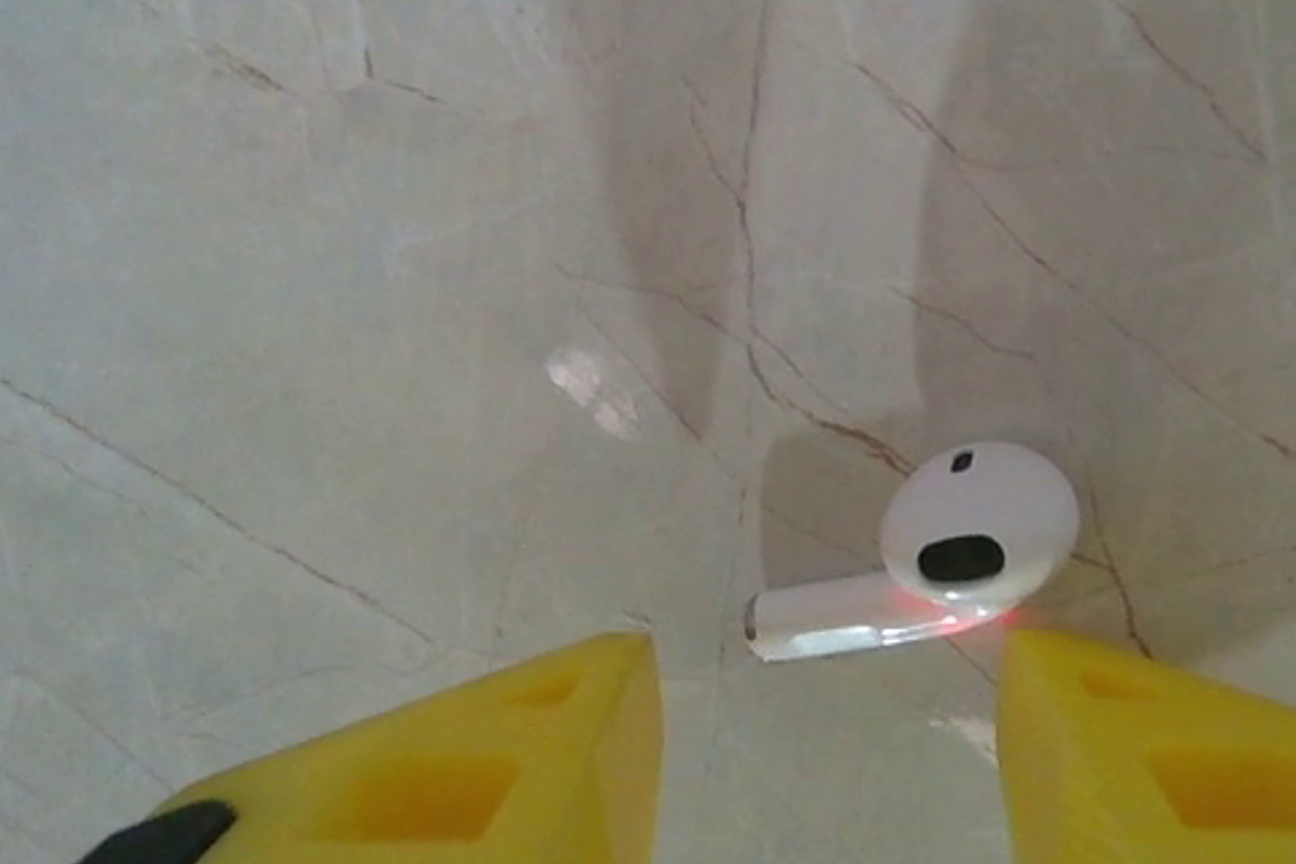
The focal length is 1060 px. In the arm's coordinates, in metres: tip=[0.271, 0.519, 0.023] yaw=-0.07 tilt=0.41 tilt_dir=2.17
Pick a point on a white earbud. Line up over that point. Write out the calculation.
White earbud: at (978, 525)
Going straight down, the gripper lands at: (835, 667)
Error right in the picture ≈ 0.014 m
Error up in the picture ≈ 0.018 m
Picture right, in the arm's axes = (cos(yaw), sin(yaw)) = (cos(-0.07), sin(-0.07)) = (0.998, -0.070)
Picture up, in the arm's axes = (-sin(yaw), cos(yaw)) = (0.070, 0.998)
Move = error right * picture right + error up * picture up = 0.014 * (0.998, -0.070) + 0.018 * (0.070, 0.998) = (0.015, 0.017) m
Target = tip + move = (0.271, 0.519) + (0.015, 0.017) = (0.286, 0.536) m
Length of the move = sqrt(0.015^2 + 0.017^2) = 0.023 m
Lined up before the move (within 0.02 m)? 0.023 >= 0.02, so no
